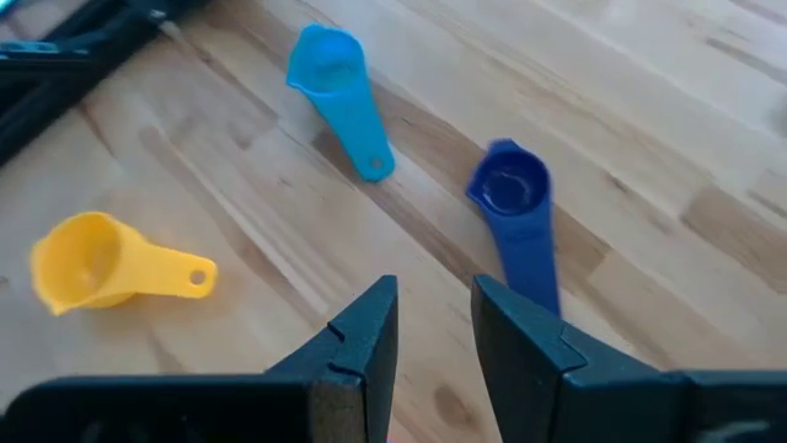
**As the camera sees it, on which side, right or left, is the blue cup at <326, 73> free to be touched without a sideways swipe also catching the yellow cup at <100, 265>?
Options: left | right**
right

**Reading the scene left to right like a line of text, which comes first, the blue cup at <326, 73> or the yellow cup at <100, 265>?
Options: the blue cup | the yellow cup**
the yellow cup

